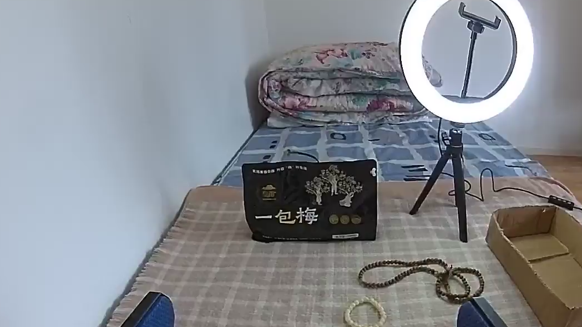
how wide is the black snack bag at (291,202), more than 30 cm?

No.

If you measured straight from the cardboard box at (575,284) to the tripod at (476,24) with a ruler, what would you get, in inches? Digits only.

17.9

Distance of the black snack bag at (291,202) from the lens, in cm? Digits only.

60.8

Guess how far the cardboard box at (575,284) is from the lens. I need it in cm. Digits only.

42.7

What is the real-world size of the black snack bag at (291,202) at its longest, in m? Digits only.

0.236

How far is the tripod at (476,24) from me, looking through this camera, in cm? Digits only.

45.0

